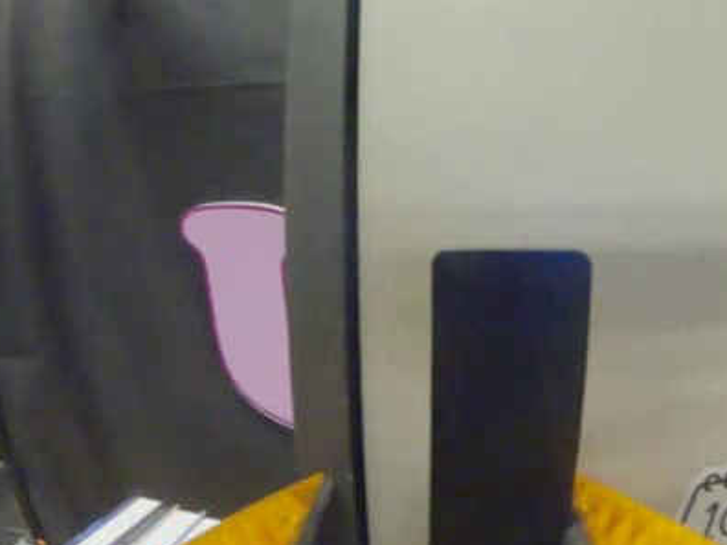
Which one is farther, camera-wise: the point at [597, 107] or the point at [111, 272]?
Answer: The point at [111, 272]
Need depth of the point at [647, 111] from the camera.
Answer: Approx. 126 mm
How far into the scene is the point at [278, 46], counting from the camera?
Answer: Approx. 523 mm
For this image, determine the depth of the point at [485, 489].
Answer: Approx. 127 mm
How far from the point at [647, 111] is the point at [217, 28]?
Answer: Approx. 515 mm
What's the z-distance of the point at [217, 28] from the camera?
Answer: Approx. 535 mm
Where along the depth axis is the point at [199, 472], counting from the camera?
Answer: Approx. 619 mm
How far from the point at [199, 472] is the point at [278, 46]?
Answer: Approx. 512 mm
